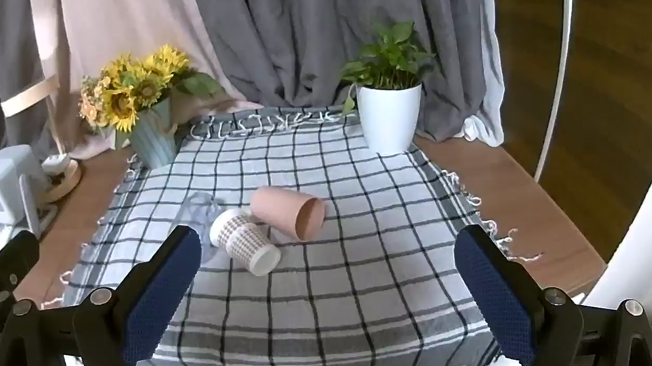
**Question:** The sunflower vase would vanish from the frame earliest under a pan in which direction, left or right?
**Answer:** right

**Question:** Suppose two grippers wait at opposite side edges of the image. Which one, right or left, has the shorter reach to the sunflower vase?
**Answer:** left

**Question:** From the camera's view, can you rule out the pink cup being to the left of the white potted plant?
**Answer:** no

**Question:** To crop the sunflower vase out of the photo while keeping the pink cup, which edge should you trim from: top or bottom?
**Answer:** top

